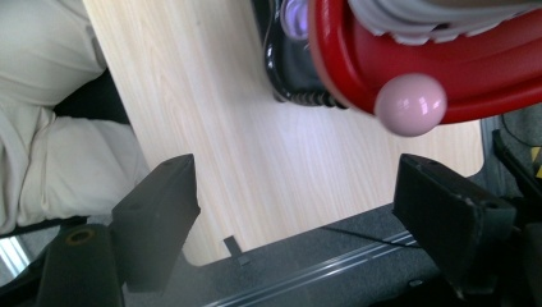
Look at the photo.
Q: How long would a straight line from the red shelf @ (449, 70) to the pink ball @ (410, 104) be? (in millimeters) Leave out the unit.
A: 44
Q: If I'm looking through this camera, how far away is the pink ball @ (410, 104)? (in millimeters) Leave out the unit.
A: 126
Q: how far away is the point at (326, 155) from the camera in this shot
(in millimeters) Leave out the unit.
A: 494
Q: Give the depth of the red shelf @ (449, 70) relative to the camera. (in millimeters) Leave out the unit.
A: 148
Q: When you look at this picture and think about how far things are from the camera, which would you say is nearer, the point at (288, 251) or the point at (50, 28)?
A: point at (50, 28)
